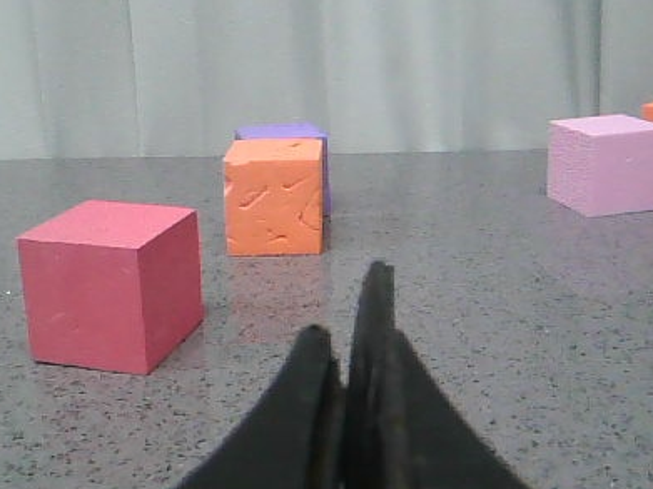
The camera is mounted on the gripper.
The distance between the lens and the red cube near (111, 284) is 365 mm.
The surface at (35, 324) is at a depth of 384 mm.
Of the surface at (647, 483) and the surface at (283, 448), the more remote from the camera is the surface at (647, 483).
The surface at (625, 219) appears at a camera distance of 562 mm.
The image puts the surface at (446, 80) at a depth of 766 mm.
Between the red cube near (111, 284) and the surface at (625, 219), the distance is 362 mm.
